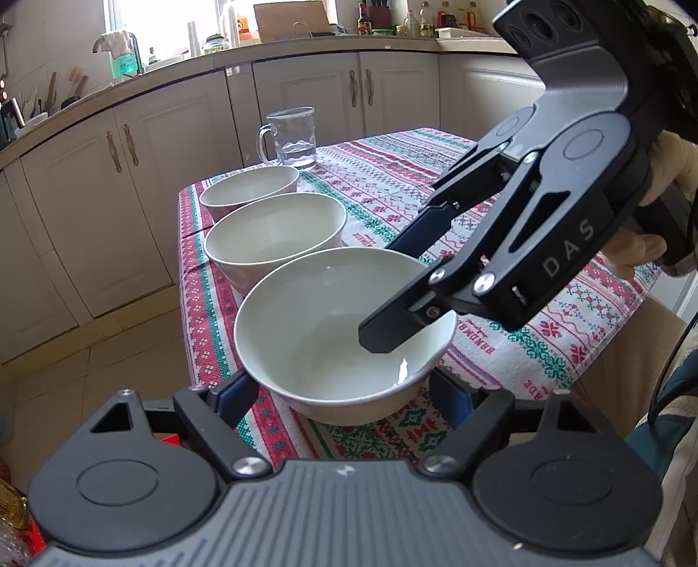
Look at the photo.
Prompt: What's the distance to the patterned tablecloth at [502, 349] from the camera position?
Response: 186 mm

